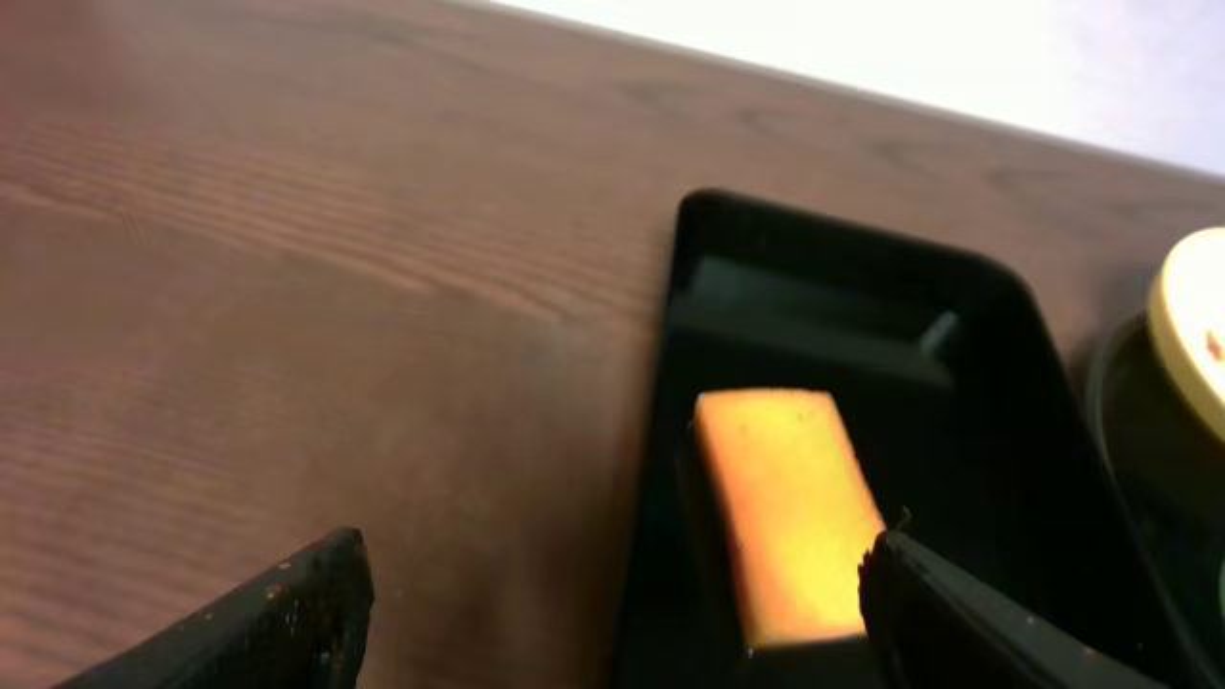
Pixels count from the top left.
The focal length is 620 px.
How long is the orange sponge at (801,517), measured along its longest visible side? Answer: approximately 95 mm
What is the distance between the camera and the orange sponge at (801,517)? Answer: approximately 219 mm
